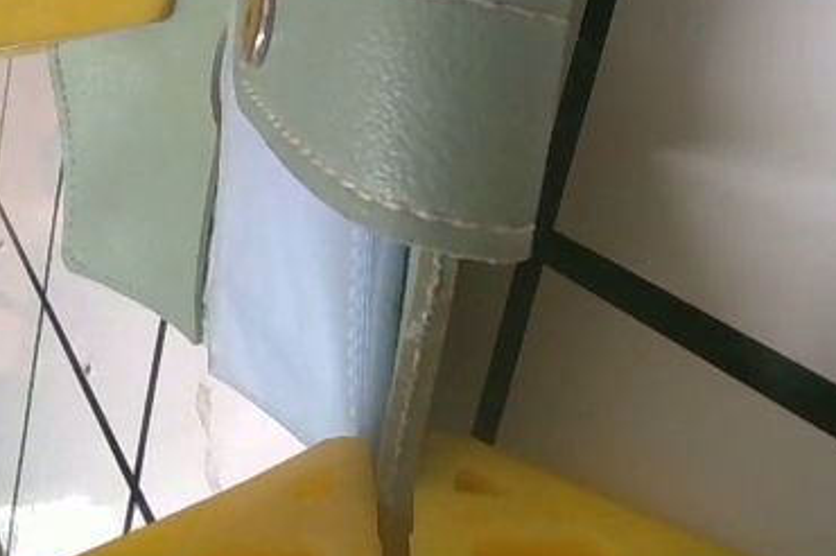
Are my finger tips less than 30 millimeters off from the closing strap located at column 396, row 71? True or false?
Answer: false
